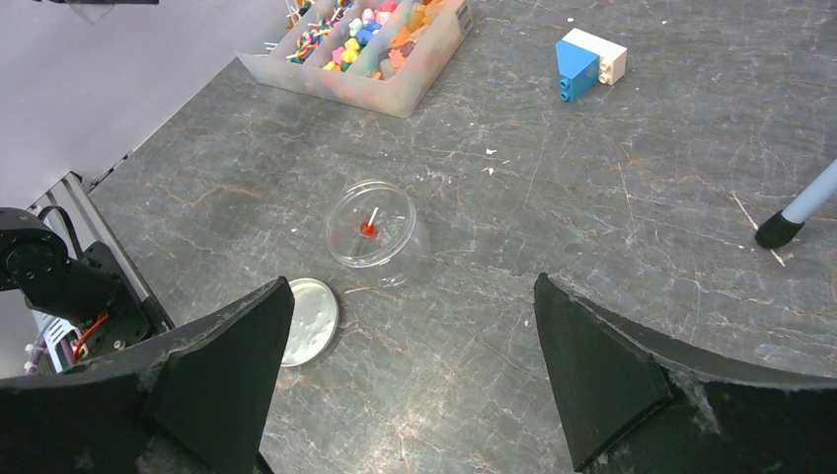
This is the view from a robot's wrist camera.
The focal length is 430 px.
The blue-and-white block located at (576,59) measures 4.0cm across.
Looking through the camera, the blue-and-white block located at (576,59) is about 41.7cm away.
